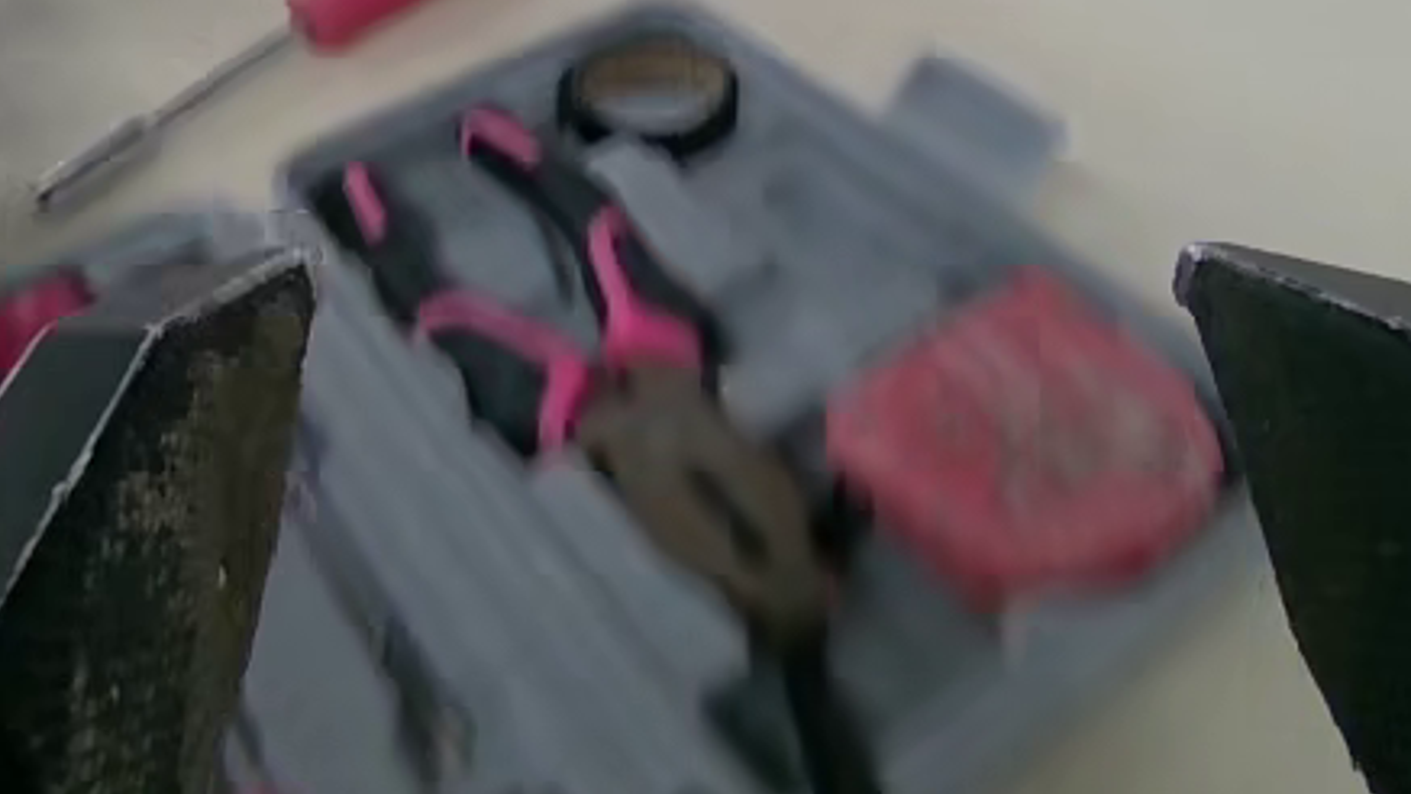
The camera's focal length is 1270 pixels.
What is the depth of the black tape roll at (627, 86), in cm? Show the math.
Real size ≈ 4.2 cm
Edge pixels: (563, 75), (738, 106)
Apparent size = √((738 - 563)² + (106 - 75)²) = 178 px
Distance from the camera = focal length · real size / apparent size = 1270 · 4.2 / 178 = 30.0 cm
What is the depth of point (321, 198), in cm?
28.0
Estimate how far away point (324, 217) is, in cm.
27.5
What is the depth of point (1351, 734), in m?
0.08
